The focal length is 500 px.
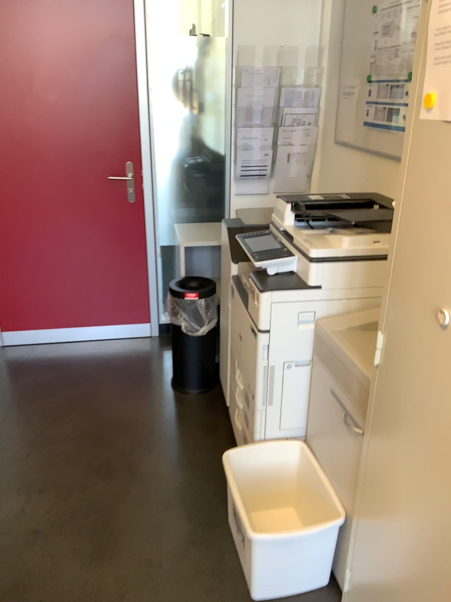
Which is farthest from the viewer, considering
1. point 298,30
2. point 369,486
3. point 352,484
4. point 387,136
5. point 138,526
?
point 298,30

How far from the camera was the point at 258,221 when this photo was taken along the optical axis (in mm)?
2295

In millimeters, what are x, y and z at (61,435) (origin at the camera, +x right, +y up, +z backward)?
(-781, -671, -2391)

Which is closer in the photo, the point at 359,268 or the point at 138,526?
the point at 359,268

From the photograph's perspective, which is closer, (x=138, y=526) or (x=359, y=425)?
(x=359, y=425)

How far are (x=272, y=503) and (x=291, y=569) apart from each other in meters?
0.33

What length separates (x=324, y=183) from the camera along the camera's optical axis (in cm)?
296

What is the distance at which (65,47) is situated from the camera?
268 cm

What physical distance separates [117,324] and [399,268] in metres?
2.51

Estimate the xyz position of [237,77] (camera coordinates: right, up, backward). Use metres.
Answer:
(0.07, 1.24, -2.86)

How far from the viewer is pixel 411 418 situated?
108 cm

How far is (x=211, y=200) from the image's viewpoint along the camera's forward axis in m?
3.24

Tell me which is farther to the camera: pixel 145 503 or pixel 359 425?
pixel 145 503

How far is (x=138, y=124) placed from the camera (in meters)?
2.89

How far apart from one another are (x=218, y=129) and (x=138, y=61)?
585 millimetres

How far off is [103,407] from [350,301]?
1486 millimetres

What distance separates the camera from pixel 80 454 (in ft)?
7.45

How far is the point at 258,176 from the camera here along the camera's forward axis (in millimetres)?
3061

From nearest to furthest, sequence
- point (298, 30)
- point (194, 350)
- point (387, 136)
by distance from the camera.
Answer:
1. point (387, 136)
2. point (194, 350)
3. point (298, 30)

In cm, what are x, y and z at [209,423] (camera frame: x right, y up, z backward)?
(-8, -64, -250)

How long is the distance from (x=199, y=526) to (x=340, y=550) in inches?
22.0

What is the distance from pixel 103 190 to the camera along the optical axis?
2994 mm

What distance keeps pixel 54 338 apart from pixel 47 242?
0.65m
